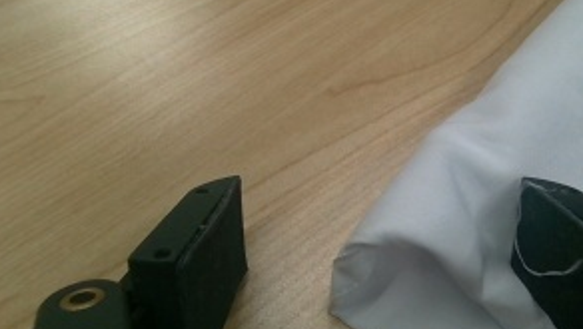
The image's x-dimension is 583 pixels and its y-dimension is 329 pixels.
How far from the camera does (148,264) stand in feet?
0.218

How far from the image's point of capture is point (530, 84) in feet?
0.344

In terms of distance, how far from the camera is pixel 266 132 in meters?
0.130

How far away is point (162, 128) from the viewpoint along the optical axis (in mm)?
132

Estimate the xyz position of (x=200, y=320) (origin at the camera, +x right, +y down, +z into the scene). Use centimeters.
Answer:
(-1.5, 2.6, 7.3)

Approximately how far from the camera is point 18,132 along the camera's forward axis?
133mm

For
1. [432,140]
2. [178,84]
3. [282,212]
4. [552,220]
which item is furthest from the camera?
[178,84]

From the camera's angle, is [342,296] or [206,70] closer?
[342,296]

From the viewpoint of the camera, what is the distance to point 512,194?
0.083 metres

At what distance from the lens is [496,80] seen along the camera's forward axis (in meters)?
0.103

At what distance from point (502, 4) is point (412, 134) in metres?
0.076

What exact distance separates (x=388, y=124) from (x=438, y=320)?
0.196 ft

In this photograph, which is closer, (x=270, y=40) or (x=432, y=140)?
(x=432, y=140)

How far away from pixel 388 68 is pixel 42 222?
0.109 meters

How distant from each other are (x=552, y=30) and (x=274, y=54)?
0.085 m

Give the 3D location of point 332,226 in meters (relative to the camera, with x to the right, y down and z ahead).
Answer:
(0.011, 0.016, 0.112)

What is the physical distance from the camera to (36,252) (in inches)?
4.42

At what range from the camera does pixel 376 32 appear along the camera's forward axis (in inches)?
6.01

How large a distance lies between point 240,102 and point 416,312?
80mm

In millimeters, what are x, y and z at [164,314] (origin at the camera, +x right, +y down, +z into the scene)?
(-19, 23, 67)

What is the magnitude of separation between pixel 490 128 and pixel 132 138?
9.7 cm

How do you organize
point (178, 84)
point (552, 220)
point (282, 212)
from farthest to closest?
point (178, 84) → point (282, 212) → point (552, 220)

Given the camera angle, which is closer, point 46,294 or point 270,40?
point 46,294
